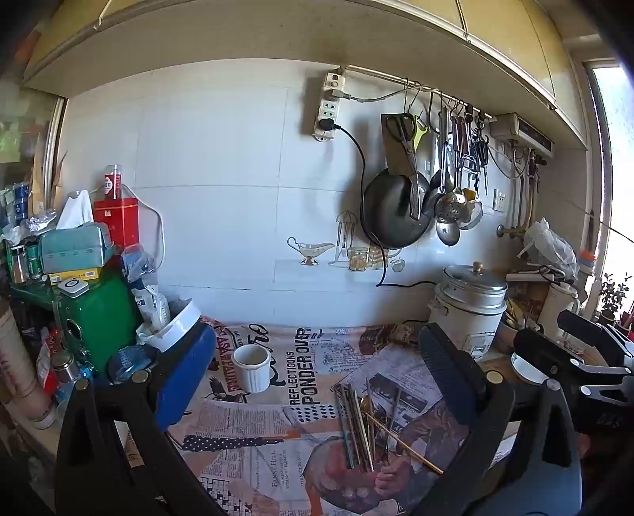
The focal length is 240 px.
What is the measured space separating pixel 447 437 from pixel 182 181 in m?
0.921

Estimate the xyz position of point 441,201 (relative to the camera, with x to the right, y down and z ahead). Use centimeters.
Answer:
(35.4, -15.4, 62.0)

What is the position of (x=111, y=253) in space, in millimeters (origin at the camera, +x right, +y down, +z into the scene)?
(-545, -5, 471)

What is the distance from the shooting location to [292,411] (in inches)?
18.28

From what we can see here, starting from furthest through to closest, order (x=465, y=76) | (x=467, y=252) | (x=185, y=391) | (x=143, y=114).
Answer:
(x=467, y=252), (x=143, y=114), (x=465, y=76), (x=185, y=391)

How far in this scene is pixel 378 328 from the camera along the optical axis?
77.4 cm

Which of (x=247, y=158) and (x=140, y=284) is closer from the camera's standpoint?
(x=140, y=284)

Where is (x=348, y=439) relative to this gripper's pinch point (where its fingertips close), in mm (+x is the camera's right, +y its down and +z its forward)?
(62, 342, 261)

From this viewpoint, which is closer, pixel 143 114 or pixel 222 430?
pixel 222 430

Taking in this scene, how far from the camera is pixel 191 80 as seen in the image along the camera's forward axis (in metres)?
0.496

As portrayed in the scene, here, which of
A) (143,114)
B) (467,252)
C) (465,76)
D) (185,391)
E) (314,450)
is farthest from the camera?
(467,252)

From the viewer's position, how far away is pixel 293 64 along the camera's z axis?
1.756 feet

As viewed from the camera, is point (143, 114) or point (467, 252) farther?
point (467, 252)

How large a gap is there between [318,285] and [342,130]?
0.453m

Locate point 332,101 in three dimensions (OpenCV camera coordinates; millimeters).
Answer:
(39, -407, 551)

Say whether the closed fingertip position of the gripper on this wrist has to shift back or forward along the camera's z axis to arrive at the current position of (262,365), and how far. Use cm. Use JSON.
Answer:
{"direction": "forward", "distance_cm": 35.8}

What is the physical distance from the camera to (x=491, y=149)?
693 millimetres

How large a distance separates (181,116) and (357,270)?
696 millimetres

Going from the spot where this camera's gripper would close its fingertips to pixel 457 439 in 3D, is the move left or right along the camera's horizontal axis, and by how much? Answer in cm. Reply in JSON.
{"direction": "right", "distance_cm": 31.1}

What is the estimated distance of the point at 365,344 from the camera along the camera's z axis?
748 millimetres

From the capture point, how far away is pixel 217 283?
2.192 feet

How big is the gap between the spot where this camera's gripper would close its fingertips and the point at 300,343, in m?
0.652

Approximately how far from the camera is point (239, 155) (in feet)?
1.929

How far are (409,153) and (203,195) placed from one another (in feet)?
1.841

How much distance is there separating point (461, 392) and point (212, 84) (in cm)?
77.7

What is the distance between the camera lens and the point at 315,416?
0.453m

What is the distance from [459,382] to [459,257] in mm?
851
